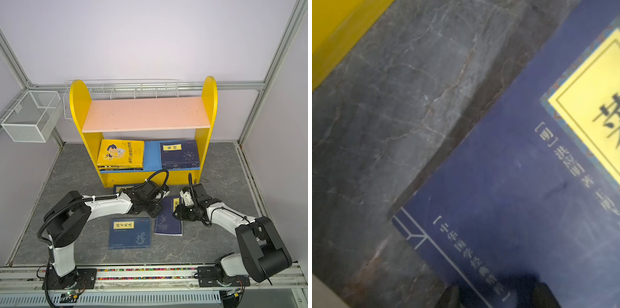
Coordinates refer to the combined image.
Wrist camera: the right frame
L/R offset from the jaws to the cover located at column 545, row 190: right 2.3 centimeters
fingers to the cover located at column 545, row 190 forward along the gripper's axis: 1.6 centimeters
